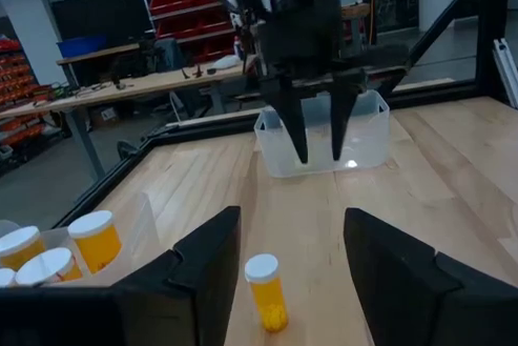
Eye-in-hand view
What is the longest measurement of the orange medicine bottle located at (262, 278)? 6.7 centimeters.
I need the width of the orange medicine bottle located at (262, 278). 2.1 centimeters.
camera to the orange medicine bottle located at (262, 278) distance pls 25.5 centimeters.
